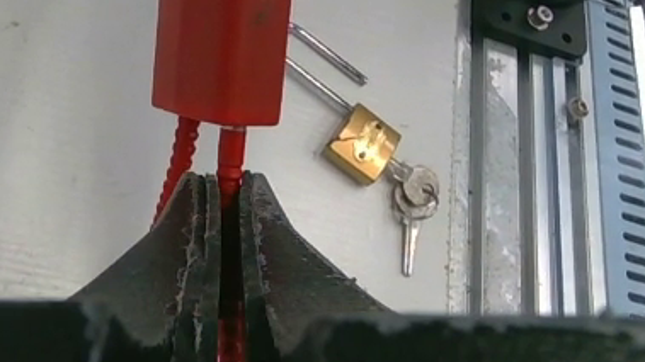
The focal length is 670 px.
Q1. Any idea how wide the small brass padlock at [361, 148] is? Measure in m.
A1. around 0.026 m

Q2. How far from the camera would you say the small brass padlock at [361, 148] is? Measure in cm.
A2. around 30.0 cm

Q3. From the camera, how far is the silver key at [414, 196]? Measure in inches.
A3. around 11.9 in

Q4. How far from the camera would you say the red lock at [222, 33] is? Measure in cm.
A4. around 13.3 cm

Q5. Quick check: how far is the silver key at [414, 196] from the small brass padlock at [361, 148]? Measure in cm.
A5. around 3.3 cm

